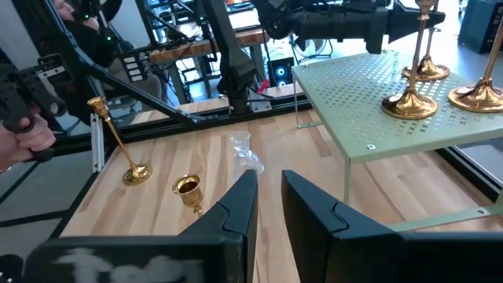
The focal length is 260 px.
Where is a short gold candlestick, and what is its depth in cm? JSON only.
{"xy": [185, 187], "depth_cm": 29.6}
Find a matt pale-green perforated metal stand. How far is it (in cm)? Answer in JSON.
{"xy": [346, 83], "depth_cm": 44.4}
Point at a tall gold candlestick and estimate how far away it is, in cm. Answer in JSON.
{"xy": [432, 71], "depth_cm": 39.5}
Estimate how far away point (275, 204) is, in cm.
44.4
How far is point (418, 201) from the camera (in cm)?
39.7
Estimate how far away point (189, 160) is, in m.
0.60
